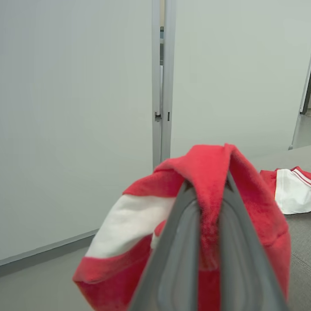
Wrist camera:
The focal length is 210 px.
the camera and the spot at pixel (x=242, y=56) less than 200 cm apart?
yep
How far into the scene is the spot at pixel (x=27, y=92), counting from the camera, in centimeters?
63.2 cm
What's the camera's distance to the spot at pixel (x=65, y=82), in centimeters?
65.9 cm
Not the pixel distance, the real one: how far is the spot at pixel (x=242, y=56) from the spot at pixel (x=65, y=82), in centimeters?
71.7 cm
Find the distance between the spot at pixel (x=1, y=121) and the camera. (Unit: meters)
0.631 m
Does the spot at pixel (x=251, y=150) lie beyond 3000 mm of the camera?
nope
